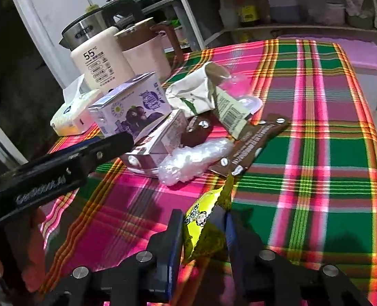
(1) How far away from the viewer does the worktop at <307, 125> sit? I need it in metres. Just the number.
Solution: 0.188
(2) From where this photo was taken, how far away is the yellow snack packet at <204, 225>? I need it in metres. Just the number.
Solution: 0.097
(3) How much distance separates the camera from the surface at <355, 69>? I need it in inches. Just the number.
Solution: 22.2
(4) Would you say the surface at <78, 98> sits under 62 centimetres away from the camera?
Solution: Yes
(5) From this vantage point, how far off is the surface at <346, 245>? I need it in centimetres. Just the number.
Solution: 9.9
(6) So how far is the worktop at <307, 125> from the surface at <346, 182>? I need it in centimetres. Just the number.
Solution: 7.7
